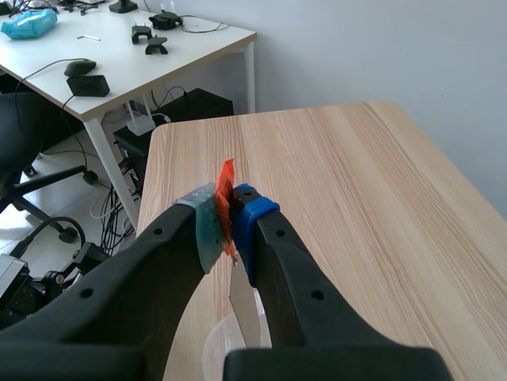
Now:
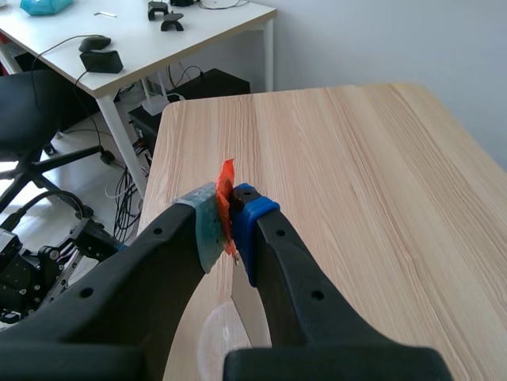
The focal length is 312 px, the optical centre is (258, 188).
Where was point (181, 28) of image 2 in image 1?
[166, 52]
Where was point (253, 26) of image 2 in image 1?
[235, 49]
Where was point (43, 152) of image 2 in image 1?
[23, 173]
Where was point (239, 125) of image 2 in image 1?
[227, 145]
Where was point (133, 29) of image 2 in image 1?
[118, 53]
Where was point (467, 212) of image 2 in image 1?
[441, 222]
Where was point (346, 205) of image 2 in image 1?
[331, 219]
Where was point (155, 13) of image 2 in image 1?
[139, 37]
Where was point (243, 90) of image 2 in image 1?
[227, 110]
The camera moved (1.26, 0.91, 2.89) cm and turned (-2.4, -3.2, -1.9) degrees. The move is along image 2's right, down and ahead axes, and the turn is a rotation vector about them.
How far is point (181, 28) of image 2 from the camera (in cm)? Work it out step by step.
In image 1: (166, 52)
Lens distortion: small
Corrected for the turn = (166, 52) rotated by (2.4, 3.2, 1.9) degrees = (188, 36)
Parallax in y = 36 - 28 = 8 px, too small to triangulate
Depth by eye: about 97.2 cm
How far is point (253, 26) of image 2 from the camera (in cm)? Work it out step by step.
In image 1: (235, 49)
Lens distortion: small
Corrected for the turn = (235, 49) rotated by (2.4, 3.2, 1.9) degrees = (257, 33)
Parallax in y = 33 - 26 = 7 px, too small to triangulate
Depth by eye: about 103.2 cm
